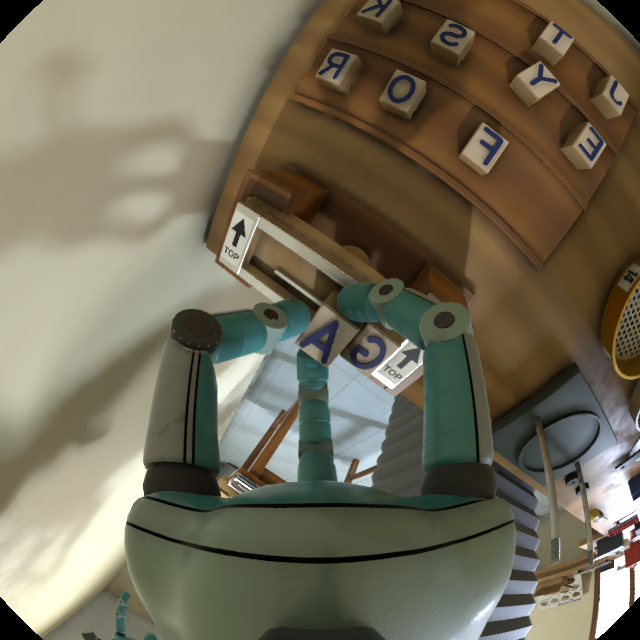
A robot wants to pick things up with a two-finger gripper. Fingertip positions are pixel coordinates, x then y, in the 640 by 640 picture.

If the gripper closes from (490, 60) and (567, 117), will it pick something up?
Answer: Yes

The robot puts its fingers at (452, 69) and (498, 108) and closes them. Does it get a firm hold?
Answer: No

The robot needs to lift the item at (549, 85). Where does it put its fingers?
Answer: [[510, 64], [550, 110]]

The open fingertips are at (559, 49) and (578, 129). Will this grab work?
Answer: No

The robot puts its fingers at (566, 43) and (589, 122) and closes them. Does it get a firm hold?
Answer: No

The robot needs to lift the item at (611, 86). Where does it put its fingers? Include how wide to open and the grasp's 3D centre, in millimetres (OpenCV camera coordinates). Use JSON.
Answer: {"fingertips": [[586, 78], [623, 118]], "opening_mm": 45, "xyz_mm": [223, -173, 43]}

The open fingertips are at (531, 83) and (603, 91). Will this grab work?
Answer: No

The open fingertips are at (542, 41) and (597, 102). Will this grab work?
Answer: No

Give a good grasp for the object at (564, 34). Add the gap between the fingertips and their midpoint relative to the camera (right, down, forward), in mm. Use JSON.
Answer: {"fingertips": [[526, 28], [572, 65]], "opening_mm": 45, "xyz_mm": [175, -209, 46]}

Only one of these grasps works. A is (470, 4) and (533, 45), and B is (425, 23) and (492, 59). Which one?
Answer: B

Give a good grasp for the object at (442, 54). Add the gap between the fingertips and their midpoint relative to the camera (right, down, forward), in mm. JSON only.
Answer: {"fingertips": [[426, 34], [479, 62]], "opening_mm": 45, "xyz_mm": [97, -199, 89]}

